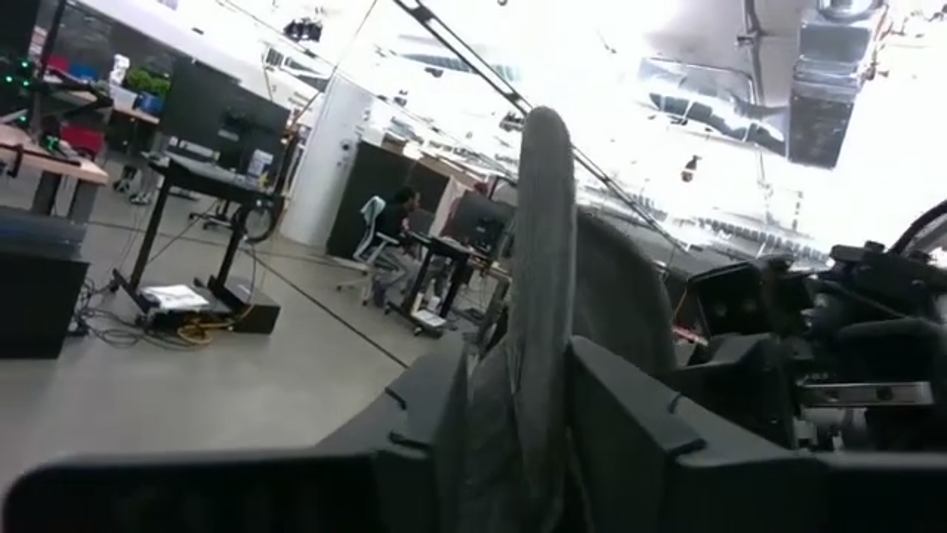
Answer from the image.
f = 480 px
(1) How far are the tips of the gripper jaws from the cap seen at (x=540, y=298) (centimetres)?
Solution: 1.9 cm
